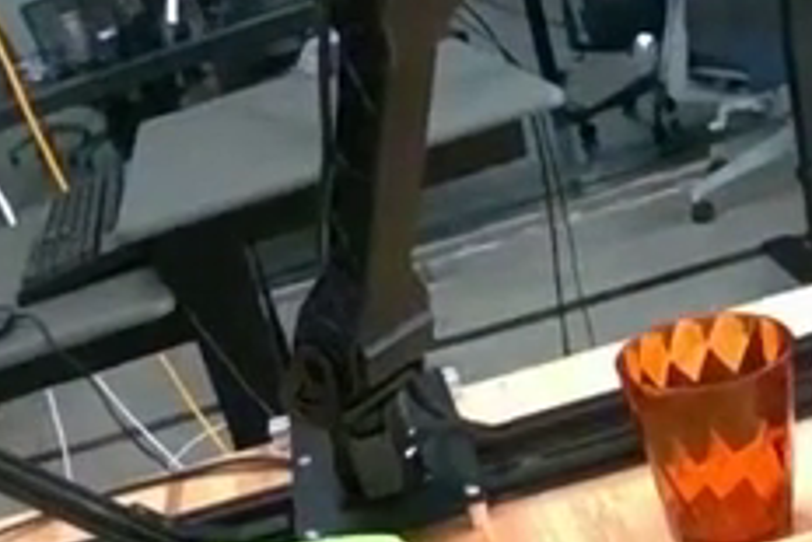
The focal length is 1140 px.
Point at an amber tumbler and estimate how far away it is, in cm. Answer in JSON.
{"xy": [701, 361], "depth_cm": 64.2}
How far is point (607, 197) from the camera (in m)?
3.807
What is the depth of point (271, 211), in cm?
113.1
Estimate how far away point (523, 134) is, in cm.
115.2
